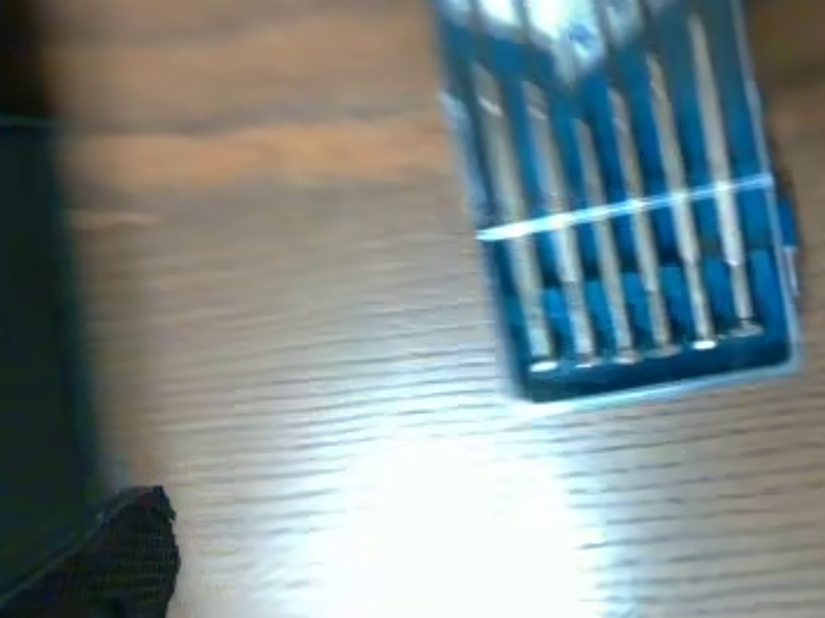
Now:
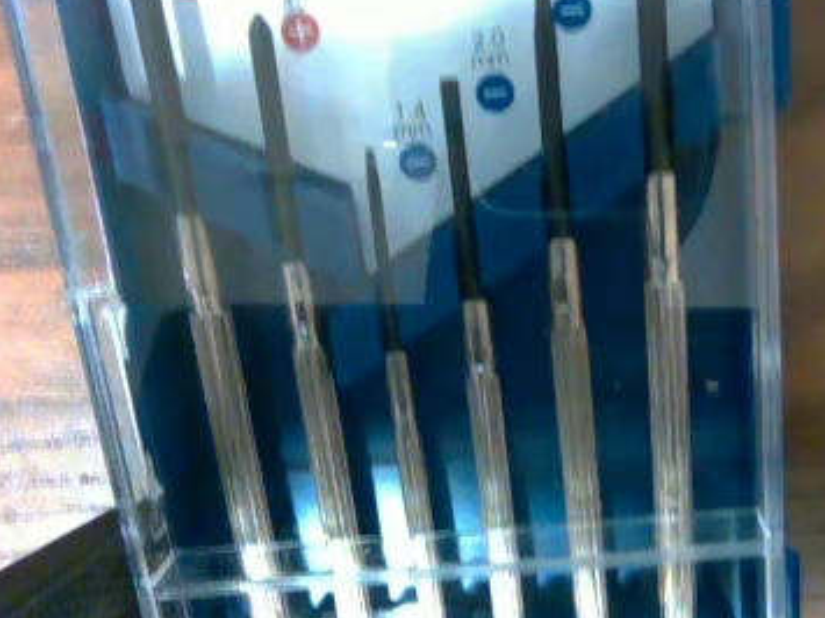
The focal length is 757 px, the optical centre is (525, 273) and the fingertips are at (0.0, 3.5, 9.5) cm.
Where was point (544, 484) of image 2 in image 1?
[657, 175]
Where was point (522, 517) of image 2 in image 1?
[646, 189]
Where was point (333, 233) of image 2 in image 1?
[550, 78]
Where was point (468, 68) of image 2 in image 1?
out of view
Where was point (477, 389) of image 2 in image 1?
[618, 129]
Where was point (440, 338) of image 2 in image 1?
[600, 109]
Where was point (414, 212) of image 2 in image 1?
[584, 63]
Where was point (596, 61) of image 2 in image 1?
out of view
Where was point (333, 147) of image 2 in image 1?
[546, 32]
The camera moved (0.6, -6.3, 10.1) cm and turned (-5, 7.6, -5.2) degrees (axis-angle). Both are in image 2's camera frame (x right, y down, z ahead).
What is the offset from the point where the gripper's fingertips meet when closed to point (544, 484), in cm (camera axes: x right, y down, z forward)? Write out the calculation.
In image 1: (657, 175)
Lens distortion: small
Corrected for the turn = (657, 175) rotated by (5, -7.6, 5.2) degrees = (568, 117)
Disparity in y = 117 − 484 = -367 px
Pixels from centre = 117 − 273 = -156 px
Depth = (focal length × move down − pixels from centre × move ahead) ÷ disparity = (757 × (-6.3) − (-156) × 10.1) ÷ (-367) = (-4769.1 − (-1575.6)) ÷ (-367) = -3193.5 ÷ (-367) = 8.7 cm
Right of the camera = (x − centre x) × depth ÷ focal length = (544 − 525) × 8.7 ÷ 757 = 0.2 cm
Down from the camera = (y − centre y) × depth ÷ focal length = (484 − 273) × 8.7 ÷ 757 = 2.4 cm
From the fingertips = (right, down, depth) − fingertips = (0.2, 2.4, 8.7) − (0.0, 3.5, 9.5) = (0.2, -1.1, -0.8) cm
Is that point where the fingertips would close? maybe
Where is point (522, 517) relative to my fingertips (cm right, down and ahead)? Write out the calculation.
In image 1: (646, 189)
Lens distortion: small
Corrected for the turn = (646, 189) rotated by (5, -7.6, 5.2) degrees = (556, 130)
Disparity in y = 130 − 517 = -387 px
Pixels from centre = 130 − 273 = -143 px
Depth = (focal length × move down − pixels from centre × move ahead) ÷ disparity = (757 × (-6.3) − (-143) × 10.1) ÷ (-387) = (-4769.1 − (-1444.3)) ÷ (-387) = -3324.8 ÷ (-387) = 8.6 cm
Right of the camera = (x − centre x) × depth ÷ focal length = (522 − 525) × 8.6 ÷ 757 = 0.0 cm
Down from the camera = (y − centre y) × depth ÷ focal length = (517 − 273) × 8.6 ÷ 757 = 2.8 cm
From the fingertips = (right, down, depth) − fingertips = (0.0, 2.8, 8.6) − (0.0, 3.5, 9.5) = (0.0, -0.7, -0.9) cm
Is that point where the fingertips would close? yes
